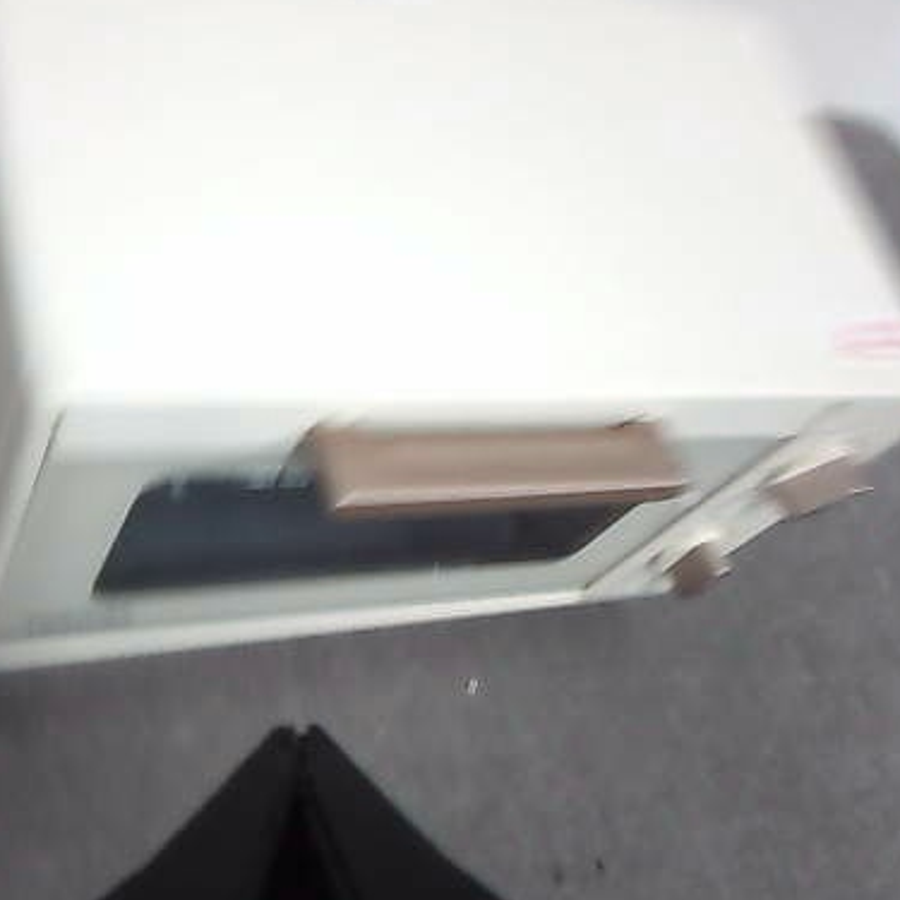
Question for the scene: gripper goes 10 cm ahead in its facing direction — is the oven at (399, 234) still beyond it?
Yes
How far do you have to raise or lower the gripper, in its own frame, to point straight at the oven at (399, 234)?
Up by 4.2 cm
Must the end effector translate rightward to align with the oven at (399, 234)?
Yes
